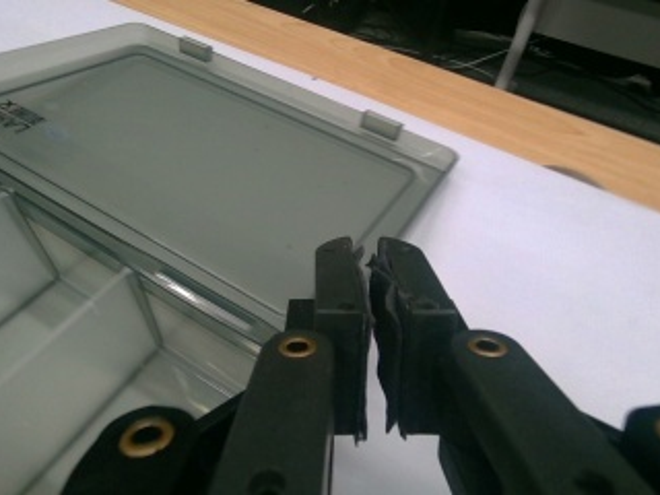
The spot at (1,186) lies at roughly 12.9 centimeters from the camera.
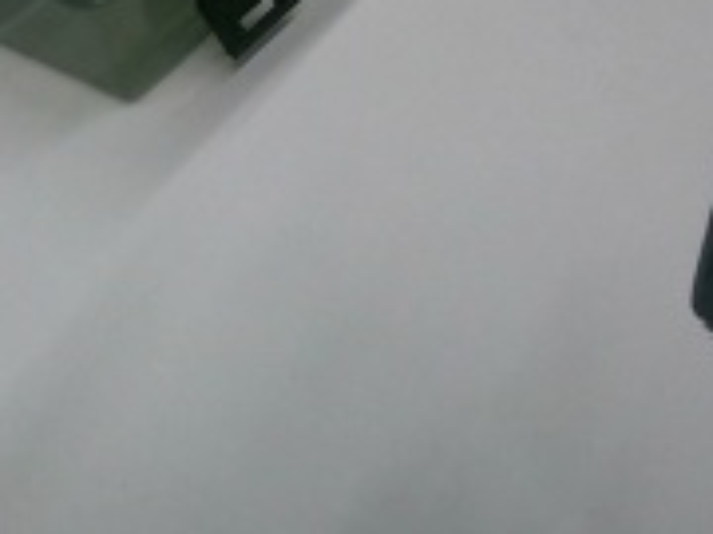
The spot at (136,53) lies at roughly 20.6 centimeters from the camera.
